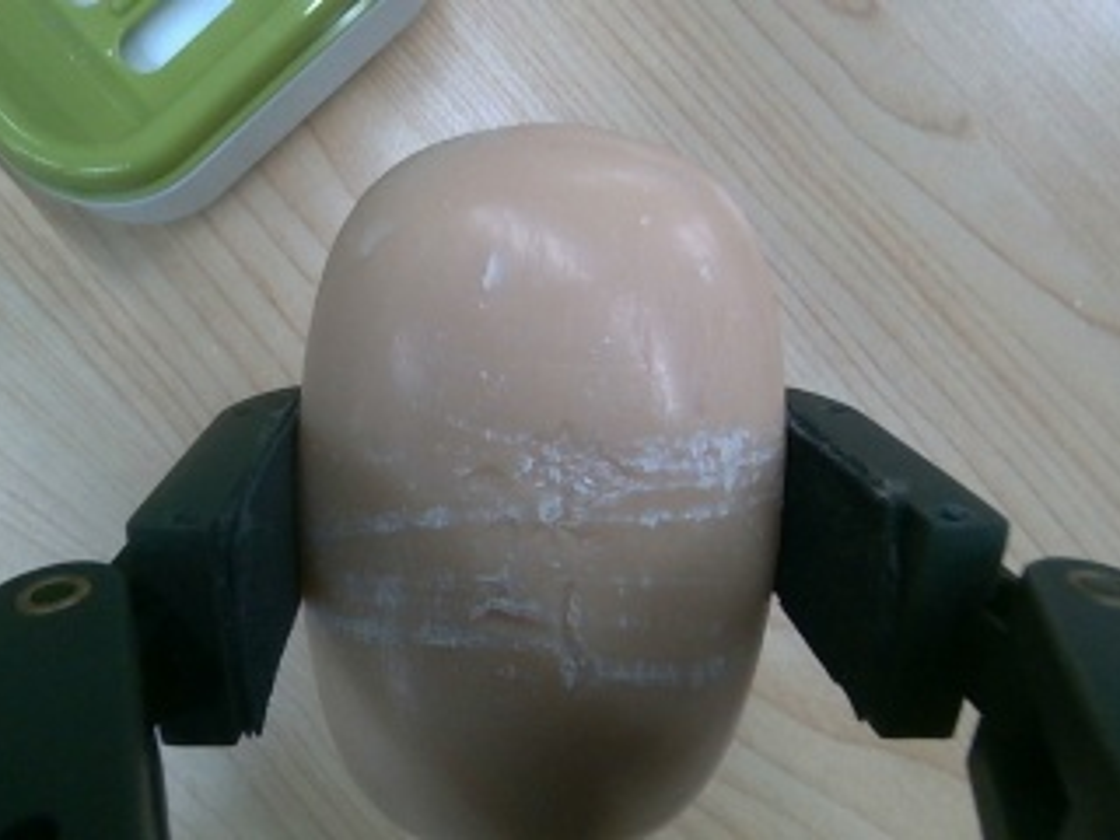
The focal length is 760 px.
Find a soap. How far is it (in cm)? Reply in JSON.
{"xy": [544, 383], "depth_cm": 7.8}
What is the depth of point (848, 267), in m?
0.170
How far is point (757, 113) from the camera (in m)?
0.168
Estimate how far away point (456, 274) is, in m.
0.078
